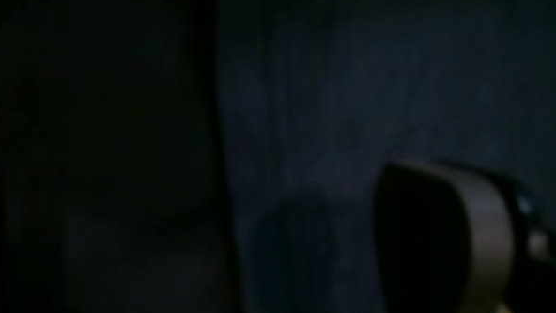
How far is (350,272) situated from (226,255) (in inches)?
1.39

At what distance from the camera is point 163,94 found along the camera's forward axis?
0.14 meters

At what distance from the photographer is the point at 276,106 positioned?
144mm

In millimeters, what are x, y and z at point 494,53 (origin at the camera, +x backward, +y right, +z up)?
(-158, 59, 28)

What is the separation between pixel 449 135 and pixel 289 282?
0.06 metres

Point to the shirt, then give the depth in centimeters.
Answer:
(529, 63), 16.0 centimeters

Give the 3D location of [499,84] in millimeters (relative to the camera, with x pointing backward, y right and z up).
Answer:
(-157, 61, 19)

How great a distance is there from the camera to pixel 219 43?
5.60 inches

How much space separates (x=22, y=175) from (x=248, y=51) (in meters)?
0.07

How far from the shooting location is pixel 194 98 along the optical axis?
0.14 m

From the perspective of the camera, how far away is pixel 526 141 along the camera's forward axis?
15.8 cm

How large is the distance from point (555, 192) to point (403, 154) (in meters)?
0.05

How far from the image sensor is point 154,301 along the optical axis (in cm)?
13.4

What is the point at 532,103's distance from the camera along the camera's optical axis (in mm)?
159

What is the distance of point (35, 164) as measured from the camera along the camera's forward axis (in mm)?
130
